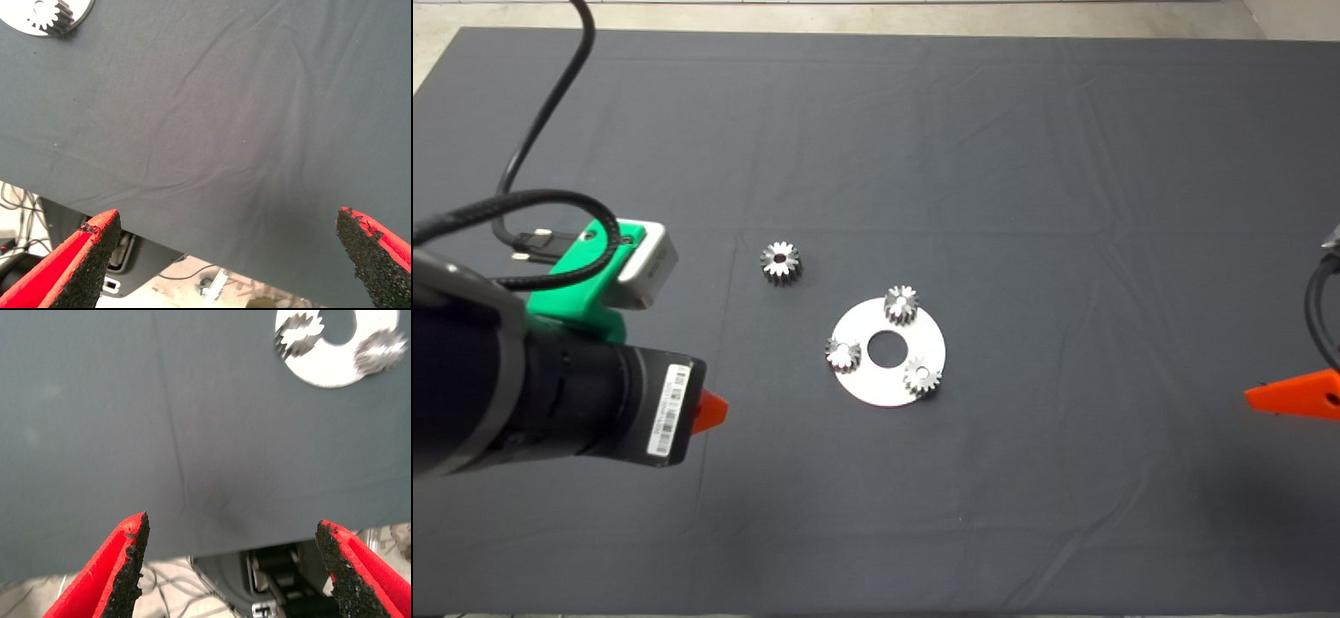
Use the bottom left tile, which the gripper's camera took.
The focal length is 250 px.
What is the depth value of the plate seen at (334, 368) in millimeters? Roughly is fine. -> approximately 299 millimeters
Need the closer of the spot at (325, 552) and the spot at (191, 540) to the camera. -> the spot at (325, 552)
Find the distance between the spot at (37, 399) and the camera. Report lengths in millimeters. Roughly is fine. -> approximately 296 millimeters
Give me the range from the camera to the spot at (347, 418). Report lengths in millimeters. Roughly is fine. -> approximately 313 millimeters
